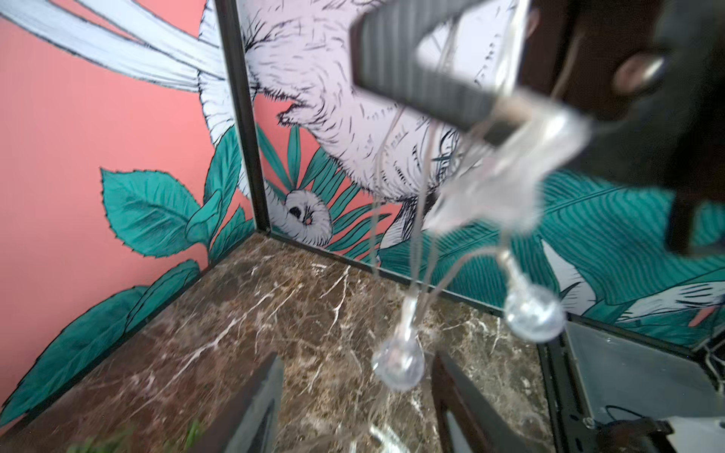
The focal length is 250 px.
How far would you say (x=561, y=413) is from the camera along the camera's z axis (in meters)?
0.39

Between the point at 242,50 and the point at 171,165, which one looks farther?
the point at 242,50

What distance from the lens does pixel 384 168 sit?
0.56 metres

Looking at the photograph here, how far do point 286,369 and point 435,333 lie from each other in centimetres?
28.6

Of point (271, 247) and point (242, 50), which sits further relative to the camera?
point (271, 247)

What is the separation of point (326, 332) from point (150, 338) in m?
0.32

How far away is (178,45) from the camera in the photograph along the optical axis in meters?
0.47

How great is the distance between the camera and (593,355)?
477 millimetres

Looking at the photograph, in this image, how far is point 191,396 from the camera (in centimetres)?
39.7

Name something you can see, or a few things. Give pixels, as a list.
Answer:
- string light (506, 188)

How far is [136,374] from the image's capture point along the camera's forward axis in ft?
1.37

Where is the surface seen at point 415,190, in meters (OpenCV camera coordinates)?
(0.129, -0.060, 0.551)

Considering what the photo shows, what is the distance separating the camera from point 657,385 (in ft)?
1.44

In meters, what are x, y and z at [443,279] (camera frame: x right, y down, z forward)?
(0.218, 0.140, 0.634)

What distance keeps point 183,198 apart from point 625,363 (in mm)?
922

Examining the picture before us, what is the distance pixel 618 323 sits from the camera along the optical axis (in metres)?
0.52

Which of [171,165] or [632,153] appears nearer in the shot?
[632,153]

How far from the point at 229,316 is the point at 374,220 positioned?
0.37 metres
